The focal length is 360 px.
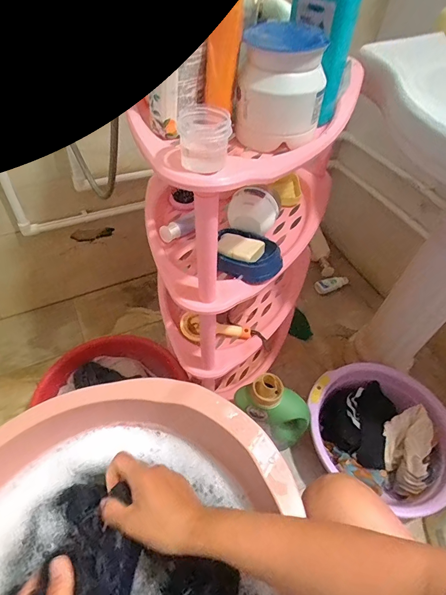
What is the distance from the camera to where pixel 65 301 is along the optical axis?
3.671ft

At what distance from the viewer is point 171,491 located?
39.7 centimetres

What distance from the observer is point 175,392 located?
48.2 centimetres

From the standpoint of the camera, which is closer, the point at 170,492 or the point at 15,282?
the point at 170,492

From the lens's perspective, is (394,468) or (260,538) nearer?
(260,538)

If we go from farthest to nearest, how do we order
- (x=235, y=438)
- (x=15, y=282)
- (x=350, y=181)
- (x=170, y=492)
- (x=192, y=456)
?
(x=350, y=181) > (x=15, y=282) > (x=192, y=456) > (x=235, y=438) > (x=170, y=492)

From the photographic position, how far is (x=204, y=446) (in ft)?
1.64

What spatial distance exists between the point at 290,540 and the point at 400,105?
21.67 inches

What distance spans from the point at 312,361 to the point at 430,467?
38.3cm

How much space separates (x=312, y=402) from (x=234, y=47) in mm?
721

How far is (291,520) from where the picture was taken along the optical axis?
369 mm

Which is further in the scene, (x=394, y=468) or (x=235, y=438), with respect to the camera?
(x=394, y=468)

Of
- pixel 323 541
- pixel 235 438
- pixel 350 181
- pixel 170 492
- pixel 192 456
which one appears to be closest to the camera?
pixel 323 541

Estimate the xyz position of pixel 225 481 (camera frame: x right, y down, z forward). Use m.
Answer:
(0.004, 0.252, 0.489)

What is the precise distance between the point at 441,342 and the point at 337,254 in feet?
1.59

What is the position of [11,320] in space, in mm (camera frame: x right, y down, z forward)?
(-635, 69, 1072)

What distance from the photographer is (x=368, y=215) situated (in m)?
1.15

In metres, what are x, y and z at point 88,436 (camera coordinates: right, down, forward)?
(-0.191, 0.198, 0.508)

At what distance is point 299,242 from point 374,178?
1.795 ft

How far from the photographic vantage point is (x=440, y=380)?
105.5cm

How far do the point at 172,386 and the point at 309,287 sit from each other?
811 mm

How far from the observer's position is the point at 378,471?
2.593ft

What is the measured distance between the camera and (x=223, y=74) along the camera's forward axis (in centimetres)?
42.2
